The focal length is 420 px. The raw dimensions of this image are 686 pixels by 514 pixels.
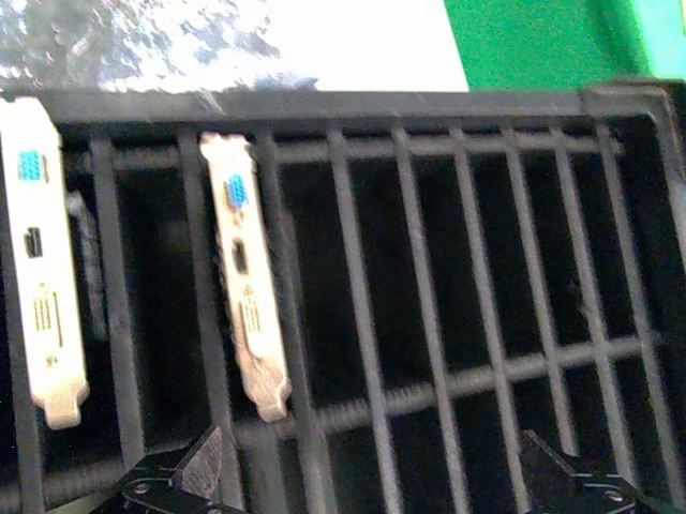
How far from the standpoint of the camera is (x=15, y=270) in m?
0.175

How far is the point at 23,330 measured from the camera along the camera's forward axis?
0.579 feet

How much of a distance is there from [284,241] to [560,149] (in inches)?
7.66

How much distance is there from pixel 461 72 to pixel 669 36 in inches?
14.23

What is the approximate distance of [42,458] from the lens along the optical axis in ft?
0.582

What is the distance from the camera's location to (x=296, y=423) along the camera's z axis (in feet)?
0.686

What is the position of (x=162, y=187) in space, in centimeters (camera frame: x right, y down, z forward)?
(-10.0, -3.9, 22.8)

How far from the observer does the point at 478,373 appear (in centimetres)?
24.1

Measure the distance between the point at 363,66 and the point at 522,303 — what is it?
254mm

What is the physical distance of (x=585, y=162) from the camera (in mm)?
293

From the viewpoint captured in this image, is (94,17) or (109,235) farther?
(94,17)

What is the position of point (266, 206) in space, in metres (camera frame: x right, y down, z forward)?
(-0.041, -0.028, 0.219)

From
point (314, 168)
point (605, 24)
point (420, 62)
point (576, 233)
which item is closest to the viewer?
point (314, 168)

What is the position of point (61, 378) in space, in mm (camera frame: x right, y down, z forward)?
(-111, 47, 163)

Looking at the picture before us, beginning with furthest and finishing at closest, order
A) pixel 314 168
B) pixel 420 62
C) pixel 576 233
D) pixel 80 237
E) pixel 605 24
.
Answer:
pixel 605 24
pixel 420 62
pixel 576 233
pixel 314 168
pixel 80 237

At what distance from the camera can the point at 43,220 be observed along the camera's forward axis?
0.164 meters

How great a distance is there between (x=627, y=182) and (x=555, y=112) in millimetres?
90

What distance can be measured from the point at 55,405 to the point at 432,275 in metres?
0.209

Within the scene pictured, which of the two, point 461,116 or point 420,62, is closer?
point 461,116

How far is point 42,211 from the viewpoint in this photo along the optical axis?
16.3 centimetres

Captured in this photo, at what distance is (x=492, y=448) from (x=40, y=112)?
27.9 centimetres

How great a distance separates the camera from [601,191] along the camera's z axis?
288mm

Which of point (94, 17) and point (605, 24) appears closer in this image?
point (94, 17)
